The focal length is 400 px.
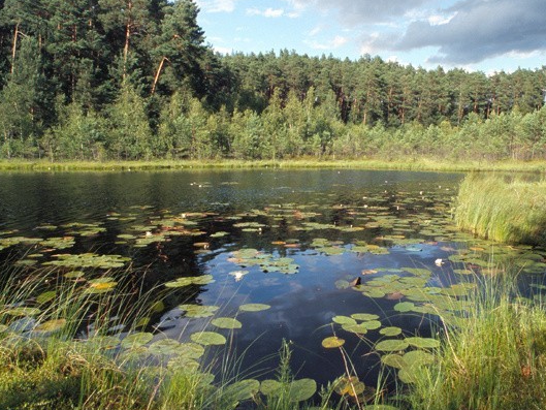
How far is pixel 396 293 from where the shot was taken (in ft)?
21.1

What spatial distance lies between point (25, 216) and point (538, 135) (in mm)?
62692

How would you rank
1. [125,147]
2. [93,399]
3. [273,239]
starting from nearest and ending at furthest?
[93,399] < [273,239] < [125,147]

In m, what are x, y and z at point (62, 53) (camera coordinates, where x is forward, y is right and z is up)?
(47.45, -23.65, 17.20)

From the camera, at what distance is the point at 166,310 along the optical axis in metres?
6.36

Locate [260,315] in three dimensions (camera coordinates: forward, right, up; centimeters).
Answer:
(603, -17, -166)

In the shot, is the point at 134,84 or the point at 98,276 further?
the point at 134,84

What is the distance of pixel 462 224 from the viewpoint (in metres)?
11.9

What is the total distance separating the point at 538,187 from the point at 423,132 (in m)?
52.1

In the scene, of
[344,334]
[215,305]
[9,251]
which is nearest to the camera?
[344,334]

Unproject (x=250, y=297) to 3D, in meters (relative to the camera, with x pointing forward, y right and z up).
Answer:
(6.78, -0.36, -1.56)

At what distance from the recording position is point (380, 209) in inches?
639

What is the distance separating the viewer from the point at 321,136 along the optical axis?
2320 inches

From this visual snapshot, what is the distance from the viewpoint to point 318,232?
11.9 m

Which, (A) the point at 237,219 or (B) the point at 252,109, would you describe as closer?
(A) the point at 237,219

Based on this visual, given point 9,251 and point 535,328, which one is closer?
point 535,328

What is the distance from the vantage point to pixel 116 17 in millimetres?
49421

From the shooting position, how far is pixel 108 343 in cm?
493

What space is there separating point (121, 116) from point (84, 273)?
3873cm

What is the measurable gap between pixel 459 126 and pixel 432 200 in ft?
217

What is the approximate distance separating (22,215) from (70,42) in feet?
128

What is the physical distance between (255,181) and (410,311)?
2332 centimetres

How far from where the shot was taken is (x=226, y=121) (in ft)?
176
